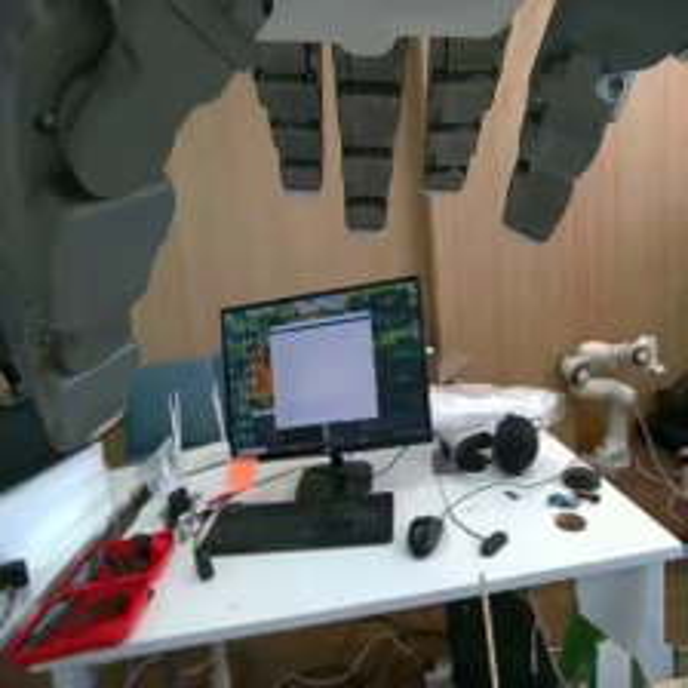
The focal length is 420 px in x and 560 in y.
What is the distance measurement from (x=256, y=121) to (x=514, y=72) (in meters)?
1.60

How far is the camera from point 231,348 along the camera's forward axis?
1140 mm

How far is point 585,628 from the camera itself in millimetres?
1267

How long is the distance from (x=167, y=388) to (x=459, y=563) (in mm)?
2161

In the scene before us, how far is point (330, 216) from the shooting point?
274.4 cm

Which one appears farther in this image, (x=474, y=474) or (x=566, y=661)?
(x=566, y=661)

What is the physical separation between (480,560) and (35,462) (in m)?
1.10

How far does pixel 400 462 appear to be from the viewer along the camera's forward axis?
3.924 feet

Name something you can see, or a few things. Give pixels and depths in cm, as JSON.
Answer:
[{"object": "mouse", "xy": [422, 535], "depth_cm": 84.2}, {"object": "keyboard", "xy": [302, 526], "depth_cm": 95.8}, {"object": "lit monitor", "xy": [327, 370], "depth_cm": 110.1}]

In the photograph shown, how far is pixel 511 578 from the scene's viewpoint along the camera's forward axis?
0.75 meters

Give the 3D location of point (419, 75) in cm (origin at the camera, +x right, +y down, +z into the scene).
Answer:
(45.4, -129.3, 268.7)

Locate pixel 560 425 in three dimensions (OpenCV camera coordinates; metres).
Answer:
(1.372, 0.404, 2.711)

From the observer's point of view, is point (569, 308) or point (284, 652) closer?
point (284, 652)

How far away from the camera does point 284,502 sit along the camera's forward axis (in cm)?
106.6

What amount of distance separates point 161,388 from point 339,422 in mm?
1811

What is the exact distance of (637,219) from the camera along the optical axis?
105.70 inches

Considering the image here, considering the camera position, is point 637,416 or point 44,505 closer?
point 44,505

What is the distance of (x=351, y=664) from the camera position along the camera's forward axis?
1.63m
